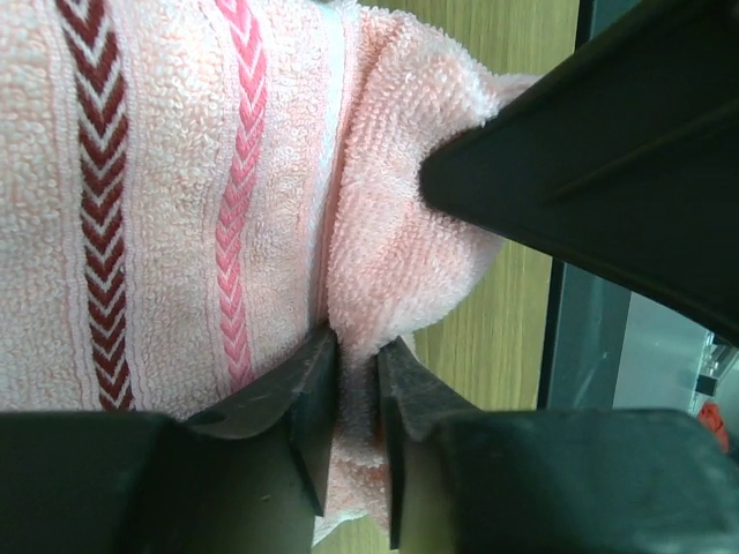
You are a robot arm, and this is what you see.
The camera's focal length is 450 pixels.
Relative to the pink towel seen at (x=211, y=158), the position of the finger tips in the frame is lower.
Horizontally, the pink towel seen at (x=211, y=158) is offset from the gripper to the left.
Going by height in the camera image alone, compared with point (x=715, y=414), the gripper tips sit higher.
